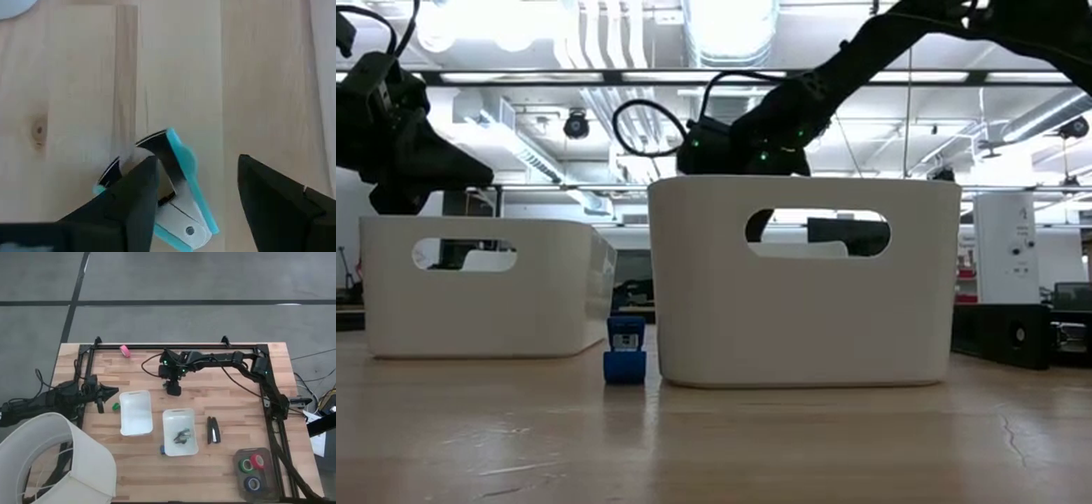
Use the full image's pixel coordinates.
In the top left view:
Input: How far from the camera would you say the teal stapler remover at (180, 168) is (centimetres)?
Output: 12.2 cm.
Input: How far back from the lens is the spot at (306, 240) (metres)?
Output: 0.059 m.
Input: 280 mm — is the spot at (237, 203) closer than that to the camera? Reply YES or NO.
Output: YES.
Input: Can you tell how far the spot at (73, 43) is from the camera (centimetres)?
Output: 13.4 cm.
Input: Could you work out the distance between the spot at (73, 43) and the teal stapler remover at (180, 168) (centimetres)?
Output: 8.4 cm.
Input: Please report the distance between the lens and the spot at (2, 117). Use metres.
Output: 0.131 m.
